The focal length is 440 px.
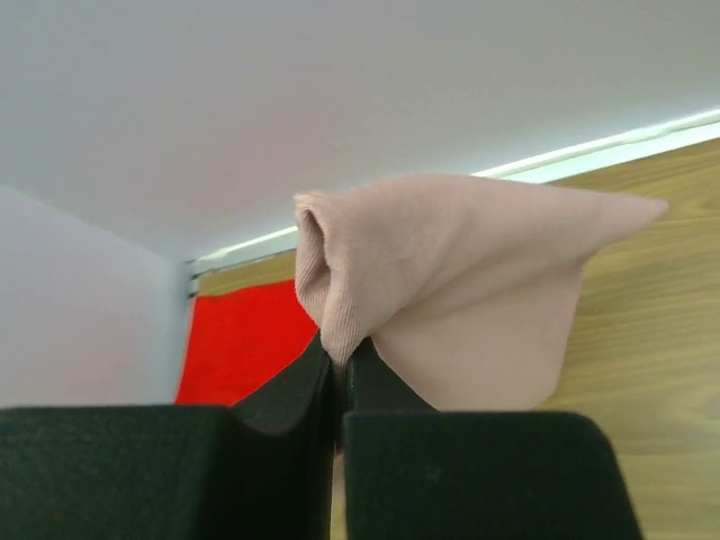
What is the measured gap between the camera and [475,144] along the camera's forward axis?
0.449 m

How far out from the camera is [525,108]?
40.1cm

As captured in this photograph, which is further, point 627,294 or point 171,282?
point 171,282

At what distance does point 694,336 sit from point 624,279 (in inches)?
2.76

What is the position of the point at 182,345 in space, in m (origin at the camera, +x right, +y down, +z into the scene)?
(-0.264, 0.103, 0.643)

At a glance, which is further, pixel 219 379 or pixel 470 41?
pixel 219 379

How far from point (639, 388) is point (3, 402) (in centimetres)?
59.9

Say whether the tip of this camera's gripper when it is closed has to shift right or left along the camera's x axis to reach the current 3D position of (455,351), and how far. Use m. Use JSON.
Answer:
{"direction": "right", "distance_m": 0.047}

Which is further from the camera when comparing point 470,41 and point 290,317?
point 290,317

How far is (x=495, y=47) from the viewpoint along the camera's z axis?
336 mm

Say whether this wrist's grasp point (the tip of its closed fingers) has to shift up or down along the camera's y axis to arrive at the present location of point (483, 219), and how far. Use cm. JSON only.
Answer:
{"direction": "up", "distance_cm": 4.1}

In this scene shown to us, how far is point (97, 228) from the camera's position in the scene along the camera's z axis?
1.882ft

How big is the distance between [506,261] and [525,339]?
0.050 metres

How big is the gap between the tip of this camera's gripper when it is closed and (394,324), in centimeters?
2.2

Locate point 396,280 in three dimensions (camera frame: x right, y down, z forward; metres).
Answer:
(0.011, 0.002, 0.138)

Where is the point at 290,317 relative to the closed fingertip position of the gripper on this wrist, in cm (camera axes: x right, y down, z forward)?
(-7.9, 3.1, 37.3)

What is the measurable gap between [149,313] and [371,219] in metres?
0.574

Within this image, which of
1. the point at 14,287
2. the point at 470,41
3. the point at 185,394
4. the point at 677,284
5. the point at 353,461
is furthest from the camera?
the point at 185,394

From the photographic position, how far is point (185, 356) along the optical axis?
57.9 cm

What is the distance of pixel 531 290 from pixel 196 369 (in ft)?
1.532

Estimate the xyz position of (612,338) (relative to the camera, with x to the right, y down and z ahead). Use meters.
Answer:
(0.221, 0.055, 0.387)

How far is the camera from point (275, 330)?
1.730 ft

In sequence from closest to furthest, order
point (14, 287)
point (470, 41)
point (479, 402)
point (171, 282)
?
point (479, 402)
point (470, 41)
point (14, 287)
point (171, 282)

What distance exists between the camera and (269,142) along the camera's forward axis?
435 mm

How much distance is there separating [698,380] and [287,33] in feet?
1.370

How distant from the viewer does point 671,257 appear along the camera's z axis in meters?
0.387

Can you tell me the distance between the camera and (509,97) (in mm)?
388
